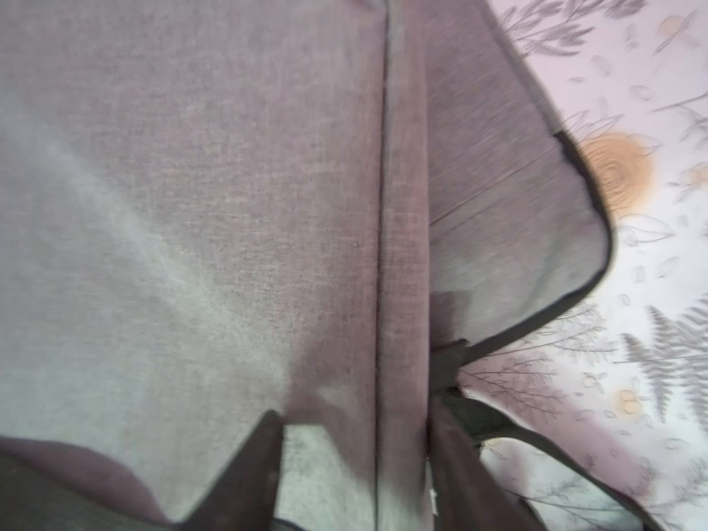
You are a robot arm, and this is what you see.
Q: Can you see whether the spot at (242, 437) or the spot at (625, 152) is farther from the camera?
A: The spot at (625, 152).
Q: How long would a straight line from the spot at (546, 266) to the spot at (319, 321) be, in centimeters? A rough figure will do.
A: Roughly 13 cm.
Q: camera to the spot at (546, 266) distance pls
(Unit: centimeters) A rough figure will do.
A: Roughly 16 cm.
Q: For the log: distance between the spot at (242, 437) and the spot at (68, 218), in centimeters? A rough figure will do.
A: Roughly 10 cm.
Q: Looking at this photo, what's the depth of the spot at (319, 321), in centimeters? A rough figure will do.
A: Roughly 10 cm.
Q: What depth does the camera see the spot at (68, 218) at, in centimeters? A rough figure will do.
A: Roughly 10 cm.
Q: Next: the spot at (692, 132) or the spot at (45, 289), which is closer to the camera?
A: The spot at (45, 289).
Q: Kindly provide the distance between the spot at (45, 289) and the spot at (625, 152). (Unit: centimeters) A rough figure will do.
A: Roughly 28 cm.
